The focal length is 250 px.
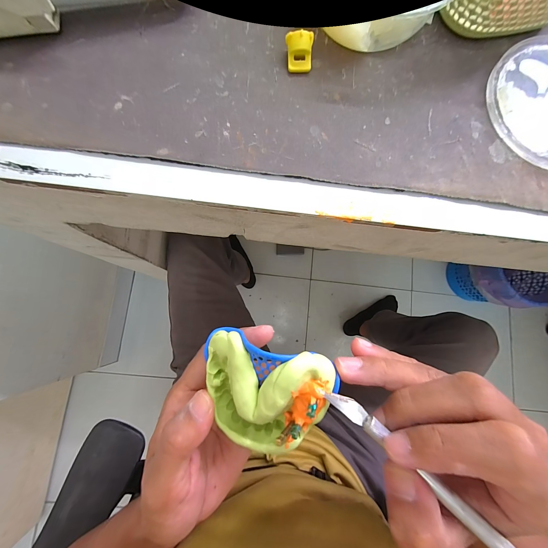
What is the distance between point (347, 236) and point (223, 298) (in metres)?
0.300

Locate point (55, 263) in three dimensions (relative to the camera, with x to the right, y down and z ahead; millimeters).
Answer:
(-499, -25, 572)

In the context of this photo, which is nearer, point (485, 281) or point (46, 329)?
point (46, 329)

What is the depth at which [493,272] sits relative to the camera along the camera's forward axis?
0.769 metres

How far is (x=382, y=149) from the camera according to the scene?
17.2 centimetres

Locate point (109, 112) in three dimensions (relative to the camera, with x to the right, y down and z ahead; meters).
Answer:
(-0.107, -0.105, 0.163)

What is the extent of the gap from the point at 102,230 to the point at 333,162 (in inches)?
10.58

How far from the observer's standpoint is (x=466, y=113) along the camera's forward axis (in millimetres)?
180

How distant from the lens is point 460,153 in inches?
6.92

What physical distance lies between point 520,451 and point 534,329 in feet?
4.183

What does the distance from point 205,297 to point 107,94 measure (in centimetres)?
31.8

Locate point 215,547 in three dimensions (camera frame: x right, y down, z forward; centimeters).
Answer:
(-4.9, 22.7, 20.8)

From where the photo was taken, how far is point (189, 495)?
13.9 cm

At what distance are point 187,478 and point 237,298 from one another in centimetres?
35.7

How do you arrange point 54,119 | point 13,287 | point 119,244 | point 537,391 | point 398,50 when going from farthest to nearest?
point 537,391 > point 13,287 > point 119,244 > point 398,50 > point 54,119

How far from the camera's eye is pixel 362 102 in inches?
6.95

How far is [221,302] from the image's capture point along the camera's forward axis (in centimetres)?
44.9

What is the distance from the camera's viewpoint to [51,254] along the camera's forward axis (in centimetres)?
55.5

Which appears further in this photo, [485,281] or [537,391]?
[537,391]

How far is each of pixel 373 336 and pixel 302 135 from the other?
0.687m

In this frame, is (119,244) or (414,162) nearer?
(414,162)

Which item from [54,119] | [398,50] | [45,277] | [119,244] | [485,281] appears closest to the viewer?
[54,119]

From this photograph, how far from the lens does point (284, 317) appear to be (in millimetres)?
937
